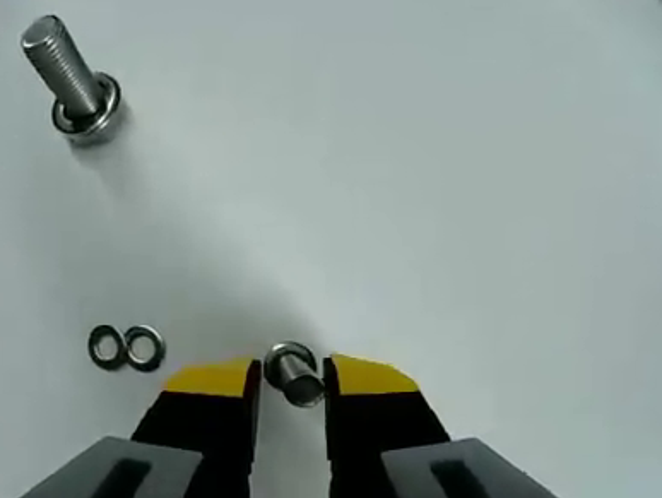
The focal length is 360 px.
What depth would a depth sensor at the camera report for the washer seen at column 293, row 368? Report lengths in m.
around 0.121 m
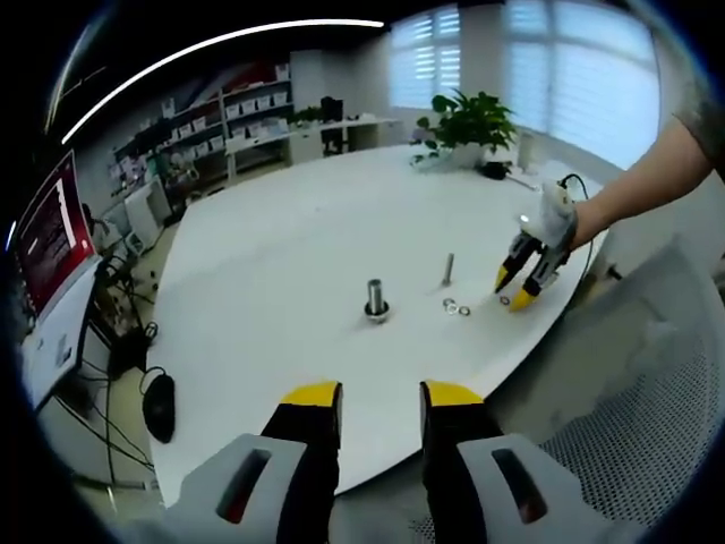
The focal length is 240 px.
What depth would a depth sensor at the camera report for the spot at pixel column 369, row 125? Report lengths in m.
around 3.103 m
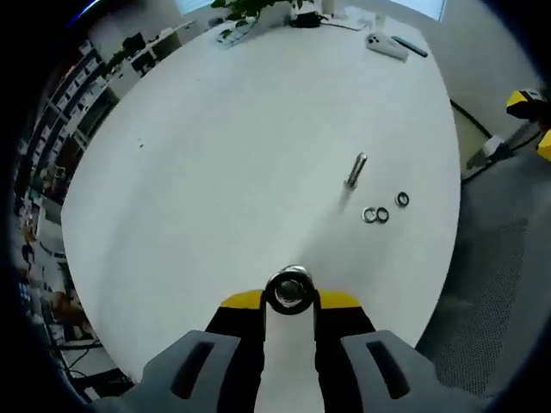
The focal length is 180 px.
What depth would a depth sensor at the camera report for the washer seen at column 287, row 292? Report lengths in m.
around 0.125 m
